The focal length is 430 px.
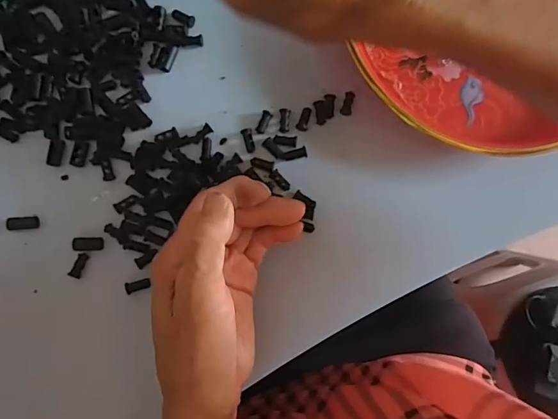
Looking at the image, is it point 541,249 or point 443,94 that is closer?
point 443,94

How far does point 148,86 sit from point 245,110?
70 mm

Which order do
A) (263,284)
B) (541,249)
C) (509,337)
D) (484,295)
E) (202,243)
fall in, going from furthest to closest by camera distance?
(541,249), (484,295), (509,337), (263,284), (202,243)

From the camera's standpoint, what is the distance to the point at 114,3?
30.6cm

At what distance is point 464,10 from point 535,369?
2.100 feet

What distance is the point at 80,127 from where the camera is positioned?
0.295 metres

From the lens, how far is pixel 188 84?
1.000 ft

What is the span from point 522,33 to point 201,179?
20.2 cm

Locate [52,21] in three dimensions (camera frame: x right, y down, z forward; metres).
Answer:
(-0.160, -0.132, 0.301)

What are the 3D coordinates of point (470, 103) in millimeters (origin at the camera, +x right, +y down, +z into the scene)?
(139, -77, 310)

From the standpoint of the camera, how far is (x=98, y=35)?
11.75 inches

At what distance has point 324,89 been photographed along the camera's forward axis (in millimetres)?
307

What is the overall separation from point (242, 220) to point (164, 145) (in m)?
0.089

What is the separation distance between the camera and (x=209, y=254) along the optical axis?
0.711ft

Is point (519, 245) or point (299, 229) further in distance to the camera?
point (519, 245)

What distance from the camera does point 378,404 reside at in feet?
1.008

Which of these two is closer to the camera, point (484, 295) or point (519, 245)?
point (484, 295)

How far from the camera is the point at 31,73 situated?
0.296 meters

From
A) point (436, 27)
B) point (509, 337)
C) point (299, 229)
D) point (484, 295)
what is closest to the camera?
point (436, 27)

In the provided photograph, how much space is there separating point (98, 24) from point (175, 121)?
8.8 cm

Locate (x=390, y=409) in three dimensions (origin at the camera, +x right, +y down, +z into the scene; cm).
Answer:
(7.7, 13.7, 29.5)

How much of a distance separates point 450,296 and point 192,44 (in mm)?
381

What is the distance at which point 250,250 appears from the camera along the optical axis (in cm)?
27.3
